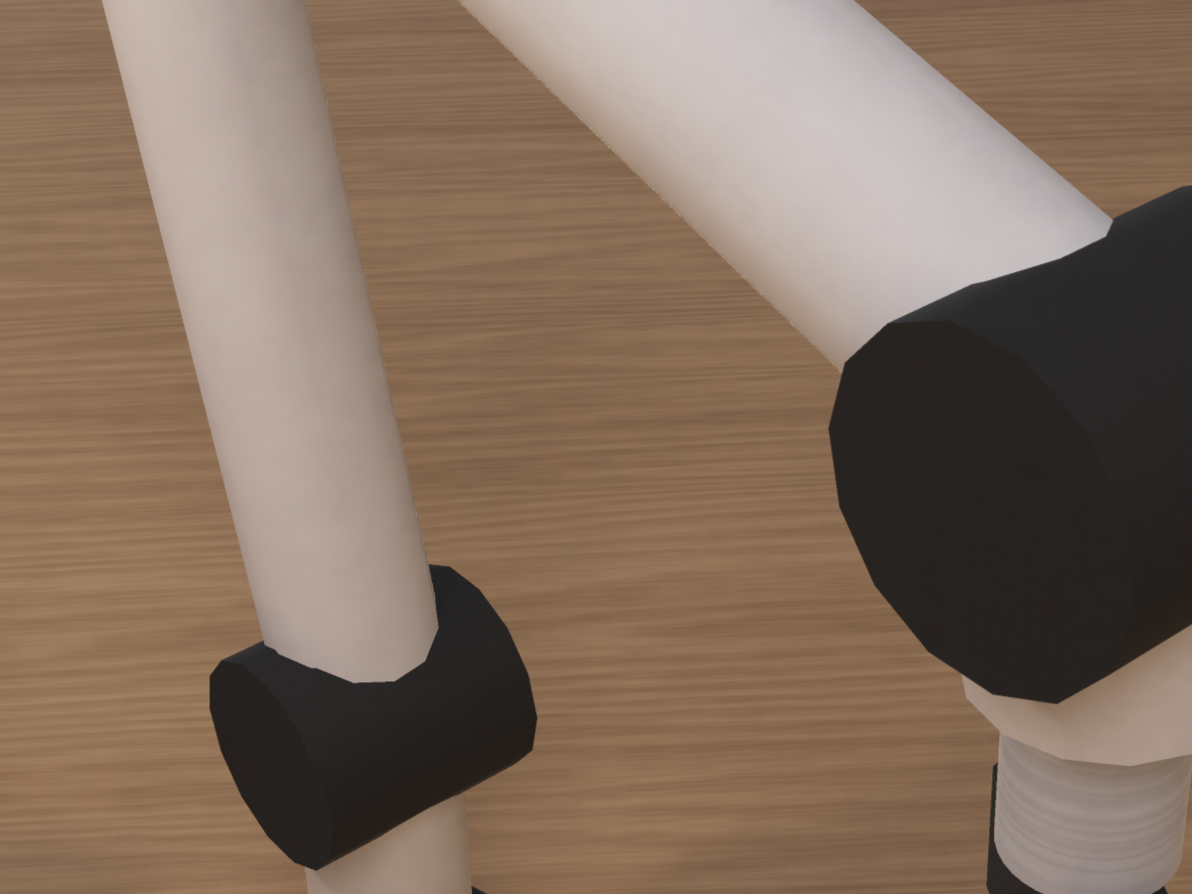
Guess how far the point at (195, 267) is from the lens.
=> About 84.5 cm.
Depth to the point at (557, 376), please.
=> About 149.8 cm.
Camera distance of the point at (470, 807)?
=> About 116.4 cm.
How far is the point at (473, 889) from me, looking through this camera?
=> About 106.7 cm.
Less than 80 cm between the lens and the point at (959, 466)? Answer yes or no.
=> Yes.
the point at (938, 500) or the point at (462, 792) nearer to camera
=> The point at (938, 500).
